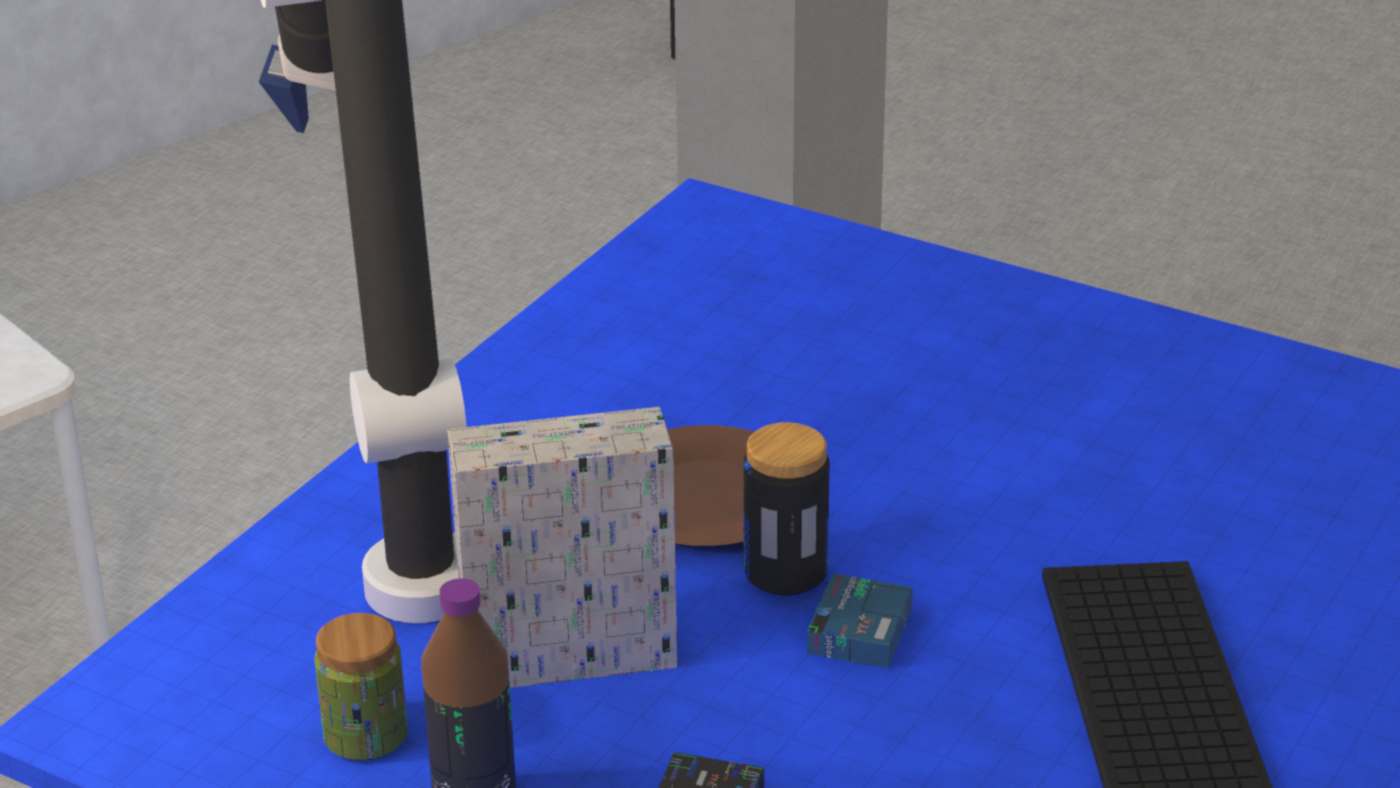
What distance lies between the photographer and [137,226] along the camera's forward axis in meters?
4.582

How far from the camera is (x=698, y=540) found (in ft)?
7.706

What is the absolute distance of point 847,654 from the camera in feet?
7.280

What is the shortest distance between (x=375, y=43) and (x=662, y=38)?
3.196 m

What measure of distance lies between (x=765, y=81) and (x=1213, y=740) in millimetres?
1570

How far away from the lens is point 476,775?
6.616 feet

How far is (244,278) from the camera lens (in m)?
4.425

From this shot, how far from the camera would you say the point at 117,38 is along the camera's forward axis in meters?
4.674

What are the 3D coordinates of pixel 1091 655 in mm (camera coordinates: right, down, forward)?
(328, 219, 2200)

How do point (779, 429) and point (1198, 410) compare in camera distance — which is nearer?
point (779, 429)

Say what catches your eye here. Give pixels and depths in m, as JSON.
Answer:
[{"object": "jar", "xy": [360, 686], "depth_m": 2.074}]

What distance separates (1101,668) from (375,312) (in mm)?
668

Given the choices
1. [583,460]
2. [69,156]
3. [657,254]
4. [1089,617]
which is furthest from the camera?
[69,156]

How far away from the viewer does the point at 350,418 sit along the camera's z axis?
4057mm

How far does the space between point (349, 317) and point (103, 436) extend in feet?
1.592

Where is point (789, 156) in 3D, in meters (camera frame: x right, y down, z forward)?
(0.120, -0.318, 3.516)

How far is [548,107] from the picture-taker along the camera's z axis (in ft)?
16.268

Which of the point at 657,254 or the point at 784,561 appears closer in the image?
the point at 784,561
